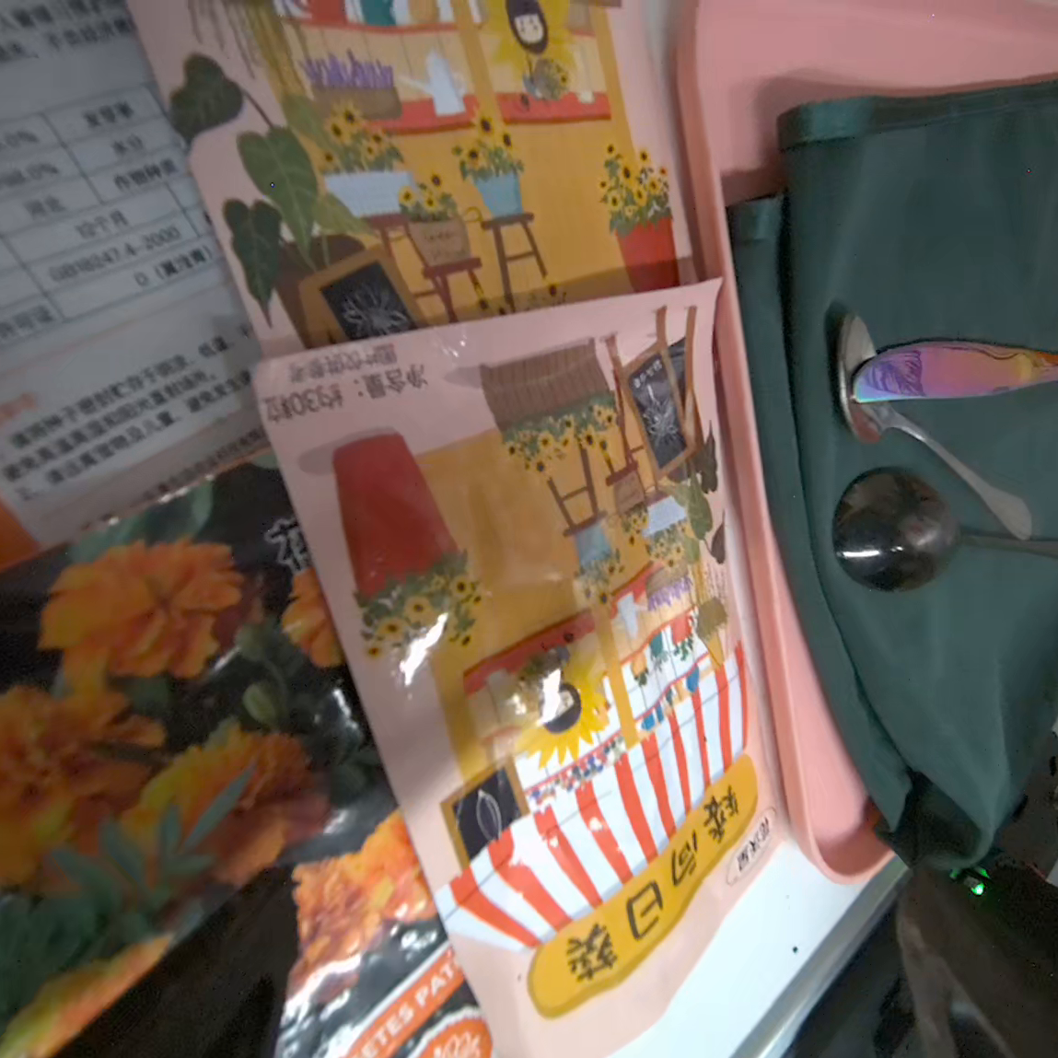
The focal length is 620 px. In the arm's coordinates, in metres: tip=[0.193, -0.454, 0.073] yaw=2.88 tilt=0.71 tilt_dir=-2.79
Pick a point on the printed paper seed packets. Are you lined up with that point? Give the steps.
Printed paper seed packets: pixel (549, 651)
Going straight down, the gripper lands at: (472, 773)
Gap right in the image ≈ 0.019 m
Gap up in the image ≈ 0.023 m
Image right, in the arm's axes = (cos(yaw), sin(yaw)) = (cos(2.88), sin(2.88)) = (-0.966, 0.259)
Image up, in the arm's axes = (-sin(yaw), cos(yaw)) = (-0.259, -0.966)
Move = gap right × image right + gap up × image up = 0.019 × (-0.966, 0.259) + 0.023 × (-0.259, -0.966) = (-0.024, -0.017) m
Goal = tip + move = (0.193, -0.454) + (-0.024, -0.017) = (0.169, -0.471) m
Length of the move = √((-0.024)² + (-0.017)²) = 0.029 m
Lined up (within 0.02 m)? 0.029 ≥ 0.02, so no
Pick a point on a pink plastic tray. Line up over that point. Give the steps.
Pink plastic tray: pixel (732, 96)
Going straight down, the gripper lands at: (472, 773)
Gap right in the image ≈ 0.078 m
Gap up in the image ≈ 0.154 m
Image right, in the arm's axes = (cos(yaw), sin(yaw)) = (cos(2.88), sin(2.88)) = (-0.966, 0.259)
Image up, in the arm's axes = (-sin(yaw), cos(yaw)) = (-0.259, -0.966)
Move = gap right × image right + gap up × image up = 0.078 × (-0.966, 0.259) + 0.154 × (-0.259, -0.966) = (-0.115, -0.129) m
Goal = tip + move = (0.193, -0.454) + (-0.115, -0.129) = (0.078, -0.583) m
Length of the move = √((-0.115)² + (-0.129)²) = 0.173 m
Lined up before the move (within 0.02 m)? 0.173 ≥ 0.02, so no
